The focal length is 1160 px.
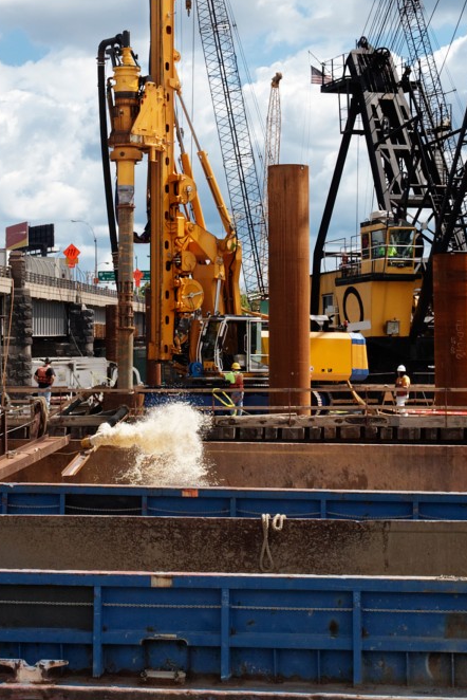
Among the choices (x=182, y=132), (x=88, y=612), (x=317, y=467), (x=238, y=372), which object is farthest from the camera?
(x=182, y=132)

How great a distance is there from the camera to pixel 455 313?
28.0 meters

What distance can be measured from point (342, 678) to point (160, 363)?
2536 cm

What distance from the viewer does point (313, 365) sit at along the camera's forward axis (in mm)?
33169

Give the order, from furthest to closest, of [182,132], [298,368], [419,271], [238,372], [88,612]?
[419,271]
[182,132]
[238,372]
[298,368]
[88,612]

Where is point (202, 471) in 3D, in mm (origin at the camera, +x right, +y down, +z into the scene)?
(-551, 2050, 20315)

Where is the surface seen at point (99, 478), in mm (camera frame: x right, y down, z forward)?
(-2318, 2192, 20295)

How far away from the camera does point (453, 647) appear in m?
12.5

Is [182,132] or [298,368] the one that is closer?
[298,368]

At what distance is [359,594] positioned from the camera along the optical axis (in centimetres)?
1241

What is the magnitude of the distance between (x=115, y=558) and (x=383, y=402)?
54.5 ft

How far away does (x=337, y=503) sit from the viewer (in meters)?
16.8

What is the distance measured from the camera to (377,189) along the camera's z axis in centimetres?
5461

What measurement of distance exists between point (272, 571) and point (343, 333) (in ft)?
75.3

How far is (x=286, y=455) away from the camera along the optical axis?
20585 mm

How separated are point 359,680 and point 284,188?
1349 cm

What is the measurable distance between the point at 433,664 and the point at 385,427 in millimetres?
11312

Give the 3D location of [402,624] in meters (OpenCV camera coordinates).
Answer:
(1.72, 2.78, 12.49)

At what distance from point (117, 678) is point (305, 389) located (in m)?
13.9

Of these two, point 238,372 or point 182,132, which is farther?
point 182,132

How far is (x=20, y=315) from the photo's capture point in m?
58.2

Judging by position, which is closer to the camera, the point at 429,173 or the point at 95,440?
the point at 95,440

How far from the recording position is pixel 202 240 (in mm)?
38607
